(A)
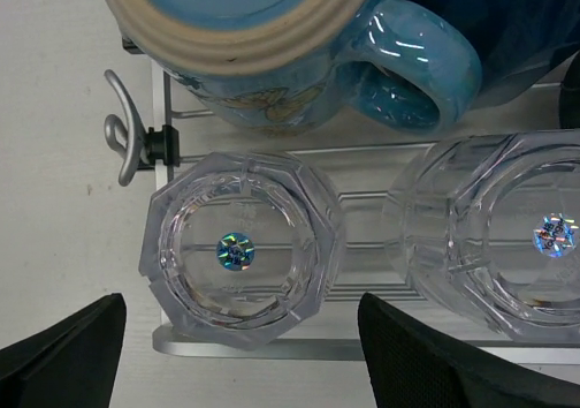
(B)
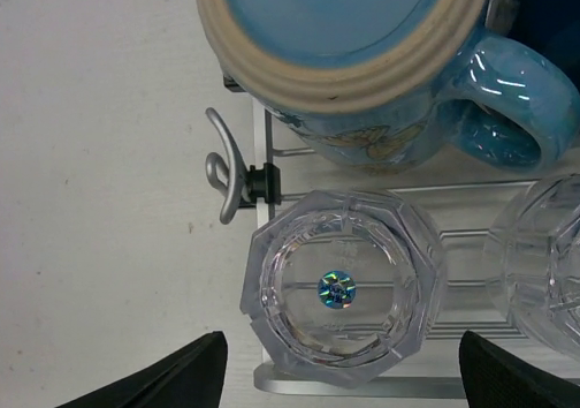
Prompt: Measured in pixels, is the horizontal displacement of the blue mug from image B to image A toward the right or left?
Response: left

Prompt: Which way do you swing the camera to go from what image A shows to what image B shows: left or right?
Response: left

